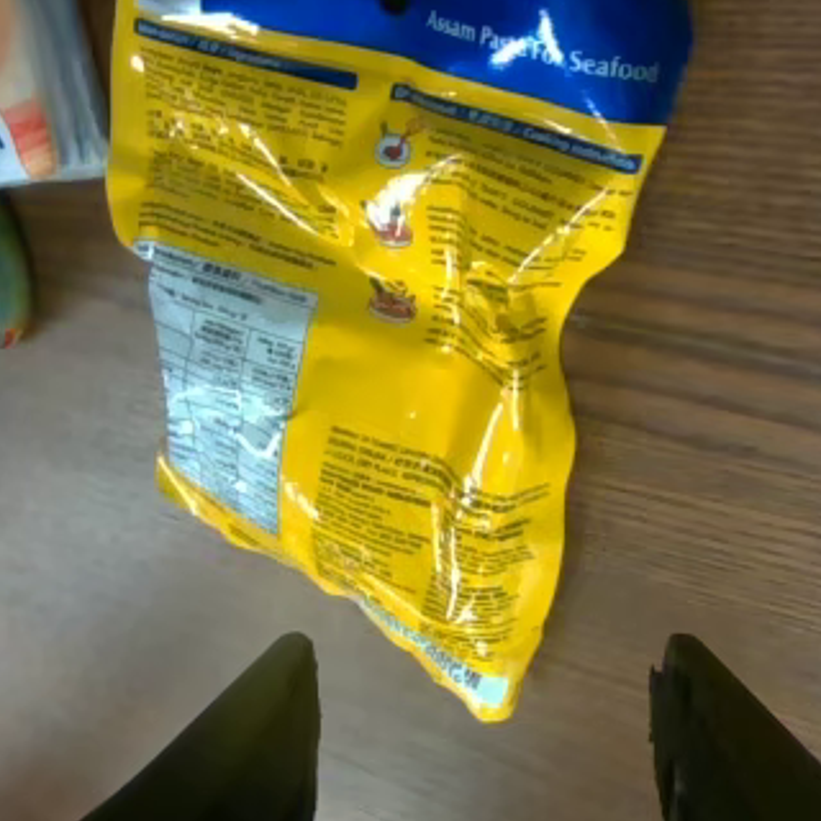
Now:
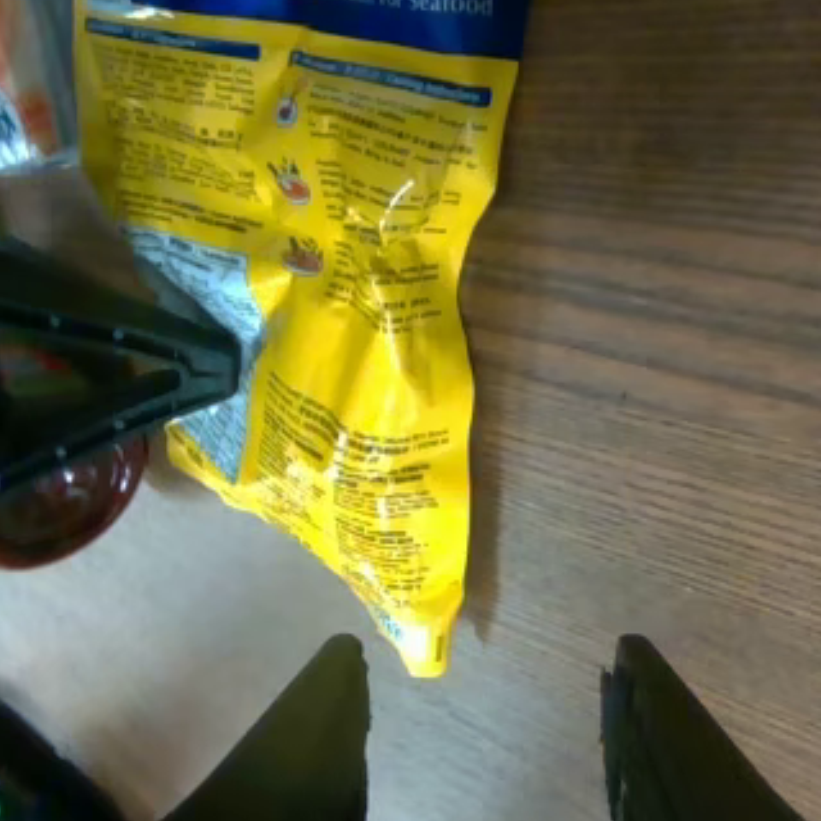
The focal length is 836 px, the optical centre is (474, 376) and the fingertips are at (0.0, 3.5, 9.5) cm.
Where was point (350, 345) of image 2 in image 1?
[467, 399]
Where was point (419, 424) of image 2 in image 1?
[528, 480]
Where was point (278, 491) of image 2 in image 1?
[345, 548]
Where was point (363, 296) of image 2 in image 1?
[481, 349]
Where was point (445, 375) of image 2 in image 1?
[552, 430]
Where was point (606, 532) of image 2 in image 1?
[709, 577]
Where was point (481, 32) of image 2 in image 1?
[641, 99]
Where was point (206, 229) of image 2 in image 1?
[263, 259]
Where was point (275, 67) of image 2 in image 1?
[374, 100]
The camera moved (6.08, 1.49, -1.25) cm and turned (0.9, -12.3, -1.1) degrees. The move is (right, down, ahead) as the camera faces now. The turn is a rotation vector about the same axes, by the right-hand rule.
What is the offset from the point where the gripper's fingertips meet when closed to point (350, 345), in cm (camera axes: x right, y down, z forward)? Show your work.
In image 1: (467, 399)
Lens distortion: small
Corrected for the turn = (467, 399) rotated by (-0.9, 12.3, 1.1) degrees = (648, 414)
Parallax in x = 648 − 350 = 298 px
Pixels from centre = 648 − 474 = 174 px
Depth = (focal length × move right − pixels from centre × move ahead) / parallax = (836 × 6.08 − 174 × (-1.25)) / 298 = (5082.88 − (-217.5)) / 298 = 5300.38 / 298 = 17.8 cm
Right of the camera = (x − centre x) × depth / focal length = (350 − 474) × 17.8 / 836 = -2.6 cm
Down from the camera = (y − centre y) × depth / focal length = (345 − 376) × 17.8 / 836 = -0.7 cm
From the fingertips = (right, down, depth) − fingertips = (-2.6, -0.7, 17.8) − (0.0, 3.5, 9.5) = (-2.6, -4.2, 8.3) cm
If I closed now, would that point be between the fingertips? no
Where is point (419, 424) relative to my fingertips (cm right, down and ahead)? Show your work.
In image 1: (528, 480)
Lens distortion: small
Corrected for the turn = (528, 480) rotated by (-0.9, 12.3, 1.1) degrees = (712, 500)
Parallax in x = 712 − 419 = 293 px
Pixels from centre = 712 − 474 = 238 px
Depth = (focal length × move right − pixels from centre × move ahead) / parallax = (836 × 6.08 − 238 × (-1.25)) / 293 = (5082.88 − (-297.5)) / 293 = 5380.38 / 293 = 18.4 cm
Right of the camera = (x − centre x) × depth / focal length = (419 − 474) × 18.4 / 836 = -1.2 cm
Down from the camera = (y − centre y) × depth / focal length = (424 − 376) × 18.4 / 836 = 1.1 cm
From the fingertips = (right, down, depth) − fingertips = (-1.2, 1.1, 18.4) − (0.0, 3.5, 9.5) = (-1.2, -2.4, 8.9) cm
If I closed now, would that point be between the fingertips? no
